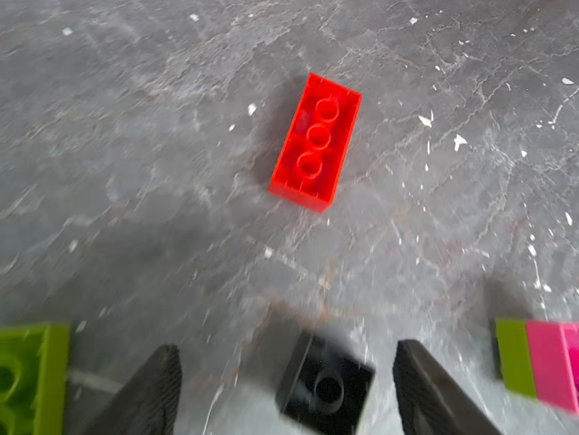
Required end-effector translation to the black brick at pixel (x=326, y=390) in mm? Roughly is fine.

Right by 16 millimetres, then down by 50 millimetres, then forward by 25 millimetres

